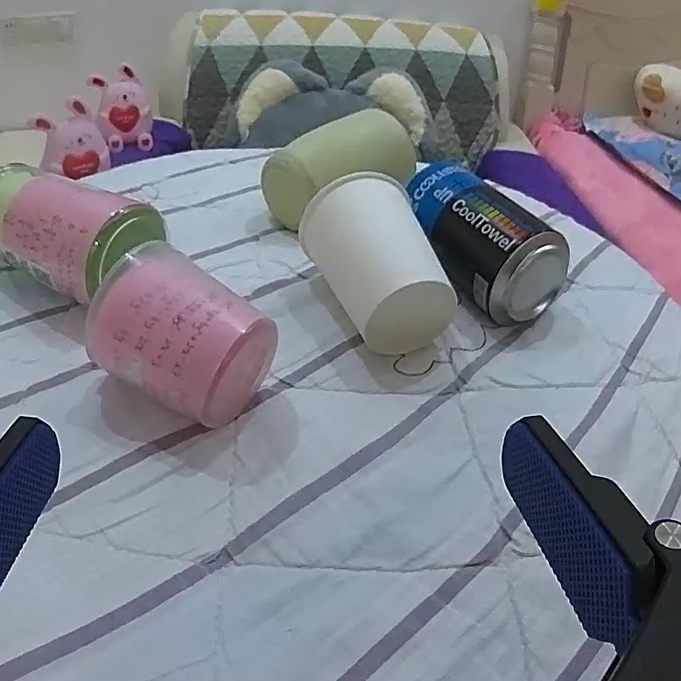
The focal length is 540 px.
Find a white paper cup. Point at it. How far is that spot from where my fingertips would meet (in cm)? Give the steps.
Where the fingertips would meet: pixel (275, 406), depth ≈ 13.1 cm
White paper cup: pixel (359, 229), depth ≈ 28.3 cm
Forward = object depth - fingertip depth = 28.3 - 13.1 = 15.2 cm
Right of the fingertips ≈ 4.4 cm
Down from the fingertips ≈ -5.4 cm
Total distance = sqrt(forward^2 + right^2 + down^2) = sqrt(15.2^2 + 4.4^2 + (-5.4)^2) = 16.7 cm
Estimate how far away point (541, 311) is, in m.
0.300
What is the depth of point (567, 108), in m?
1.152
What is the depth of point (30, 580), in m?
0.158
